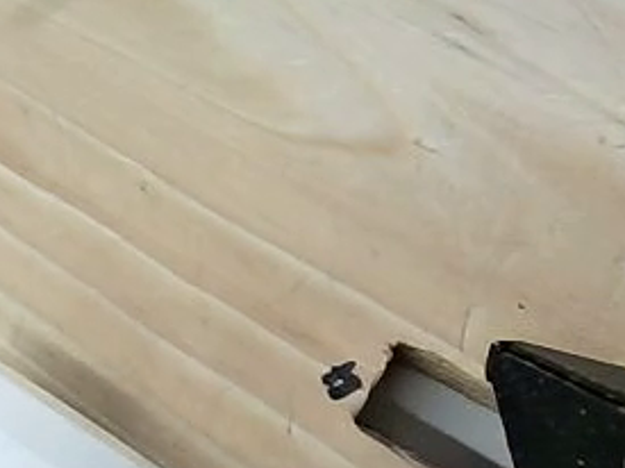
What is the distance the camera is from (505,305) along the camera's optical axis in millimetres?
110

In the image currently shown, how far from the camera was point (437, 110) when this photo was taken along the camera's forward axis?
0.407 feet

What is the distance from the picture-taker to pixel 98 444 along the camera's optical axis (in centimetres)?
11.8

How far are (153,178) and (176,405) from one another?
0.040 m

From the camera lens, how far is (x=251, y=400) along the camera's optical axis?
0.334 feet

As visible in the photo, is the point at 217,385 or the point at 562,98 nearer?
the point at 217,385

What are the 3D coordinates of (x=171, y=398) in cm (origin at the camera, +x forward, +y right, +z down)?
(10.2, -2.2, 2.5)

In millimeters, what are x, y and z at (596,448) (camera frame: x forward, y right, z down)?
(73, 29, 23)

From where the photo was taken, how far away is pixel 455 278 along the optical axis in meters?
0.112

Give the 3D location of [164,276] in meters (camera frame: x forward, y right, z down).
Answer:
(0.110, -0.024, 0.007)

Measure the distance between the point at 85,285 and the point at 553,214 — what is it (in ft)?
0.253

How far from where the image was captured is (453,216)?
0.116m

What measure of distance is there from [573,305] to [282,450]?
0.050 metres

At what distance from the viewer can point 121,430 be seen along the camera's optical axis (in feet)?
0.327

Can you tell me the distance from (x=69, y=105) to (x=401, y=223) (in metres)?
0.062

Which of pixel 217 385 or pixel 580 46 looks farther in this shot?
pixel 580 46

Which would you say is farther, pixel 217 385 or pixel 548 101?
pixel 548 101

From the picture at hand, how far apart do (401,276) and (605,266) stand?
32mm

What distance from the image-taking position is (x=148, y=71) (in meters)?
0.126

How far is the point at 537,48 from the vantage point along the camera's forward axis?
0.424 feet

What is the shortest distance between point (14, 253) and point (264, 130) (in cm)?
4.8
